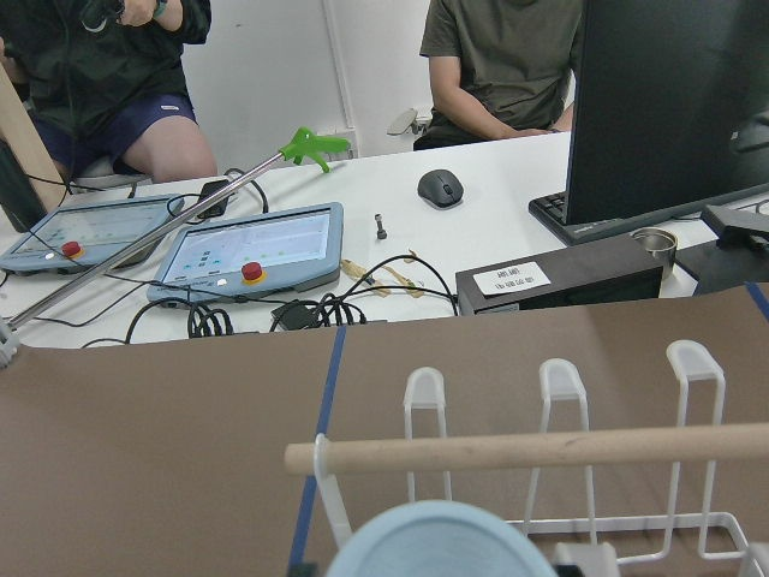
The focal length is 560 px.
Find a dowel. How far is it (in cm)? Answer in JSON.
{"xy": [727, 441], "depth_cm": 21.2}
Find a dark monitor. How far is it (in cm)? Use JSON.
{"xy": [671, 132], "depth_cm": 55.7}
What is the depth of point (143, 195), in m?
1.206
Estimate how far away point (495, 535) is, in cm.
13.9
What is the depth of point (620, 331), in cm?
51.2
